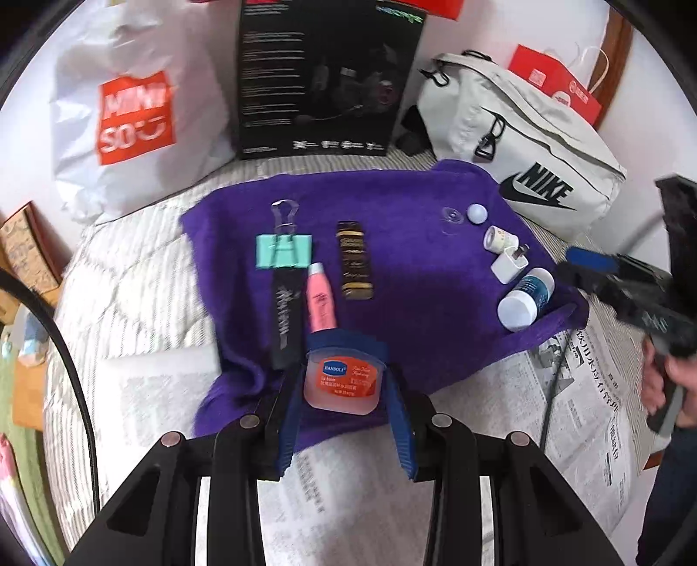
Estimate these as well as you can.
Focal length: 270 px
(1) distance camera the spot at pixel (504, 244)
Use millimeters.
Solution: About 241mm.
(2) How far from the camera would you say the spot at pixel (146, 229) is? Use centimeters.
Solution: Depth: 22.0cm.
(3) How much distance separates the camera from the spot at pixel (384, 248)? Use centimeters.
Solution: I'd estimate 23.8cm.
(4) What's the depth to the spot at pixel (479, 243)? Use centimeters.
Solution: Estimated at 26.6cm.
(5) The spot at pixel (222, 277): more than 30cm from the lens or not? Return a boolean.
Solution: False
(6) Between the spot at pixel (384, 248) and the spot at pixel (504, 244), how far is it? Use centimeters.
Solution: Best guess: 13.2cm.
